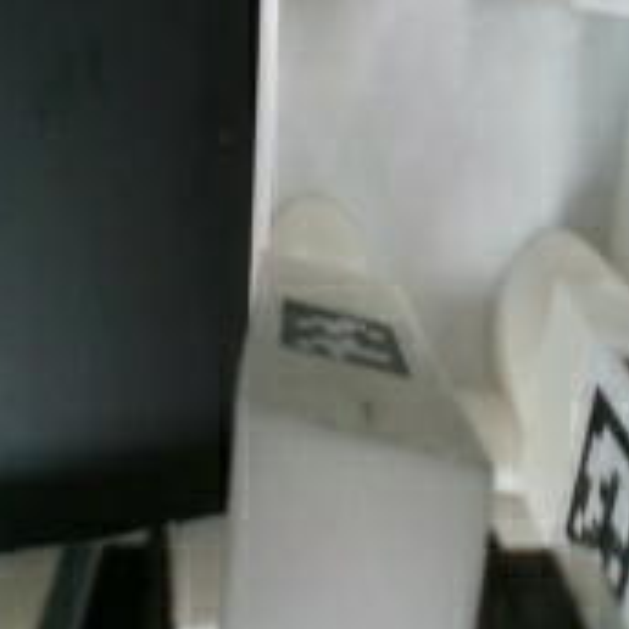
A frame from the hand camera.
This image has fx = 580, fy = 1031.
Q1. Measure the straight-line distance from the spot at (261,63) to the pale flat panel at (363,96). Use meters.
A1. 0.036 meters

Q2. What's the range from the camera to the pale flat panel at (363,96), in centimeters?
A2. 15.5 centimeters

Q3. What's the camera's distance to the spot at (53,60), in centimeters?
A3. 15.0 centimeters

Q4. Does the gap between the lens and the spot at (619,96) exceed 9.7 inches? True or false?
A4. False

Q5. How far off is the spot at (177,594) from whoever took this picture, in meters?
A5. 0.162 meters

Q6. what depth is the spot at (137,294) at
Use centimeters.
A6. 16.5 centimeters

